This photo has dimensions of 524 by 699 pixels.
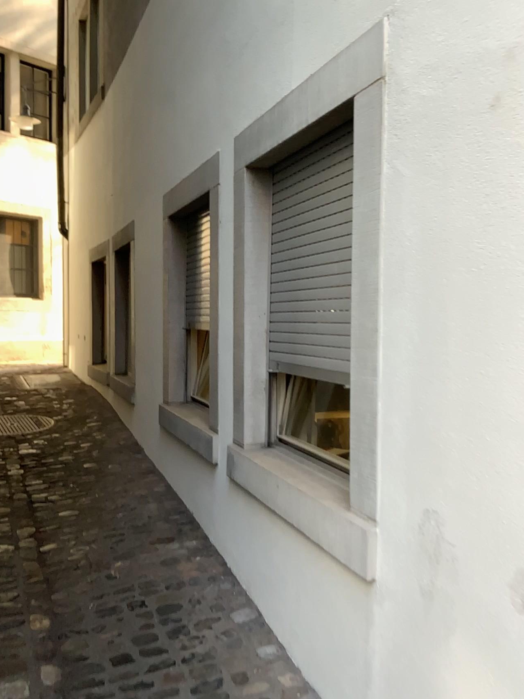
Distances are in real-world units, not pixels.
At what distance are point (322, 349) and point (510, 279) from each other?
1.05 meters

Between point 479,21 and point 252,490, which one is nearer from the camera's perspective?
point 479,21

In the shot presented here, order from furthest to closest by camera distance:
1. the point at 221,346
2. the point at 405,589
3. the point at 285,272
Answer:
the point at 221,346 → the point at 285,272 → the point at 405,589

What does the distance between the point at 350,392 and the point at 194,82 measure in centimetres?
229

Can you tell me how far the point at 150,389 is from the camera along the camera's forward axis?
4.43 m

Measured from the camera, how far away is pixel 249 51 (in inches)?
104

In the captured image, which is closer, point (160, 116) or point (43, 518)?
point (43, 518)

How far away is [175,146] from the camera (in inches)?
150

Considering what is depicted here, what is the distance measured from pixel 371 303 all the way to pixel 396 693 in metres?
0.98

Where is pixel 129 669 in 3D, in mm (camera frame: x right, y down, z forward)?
(-442, 1065, 2192)

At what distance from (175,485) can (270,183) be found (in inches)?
74.5

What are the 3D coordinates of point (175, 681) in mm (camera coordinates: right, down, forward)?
(-280, 1076, 2134)

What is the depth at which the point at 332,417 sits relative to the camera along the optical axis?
7.78ft

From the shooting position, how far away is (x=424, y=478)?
1.53 metres

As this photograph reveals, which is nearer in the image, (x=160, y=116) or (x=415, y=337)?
(x=415, y=337)

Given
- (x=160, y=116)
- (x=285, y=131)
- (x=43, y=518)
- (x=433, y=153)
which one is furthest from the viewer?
(x=160, y=116)

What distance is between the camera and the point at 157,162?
4.26m

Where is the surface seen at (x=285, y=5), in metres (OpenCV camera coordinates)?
(0.08, -1.20, 2.28)

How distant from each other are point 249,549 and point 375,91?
181 centimetres

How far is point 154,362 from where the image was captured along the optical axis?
434 cm

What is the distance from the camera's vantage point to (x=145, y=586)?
2729 mm

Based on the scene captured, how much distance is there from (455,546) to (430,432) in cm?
25

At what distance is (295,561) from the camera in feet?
7.27
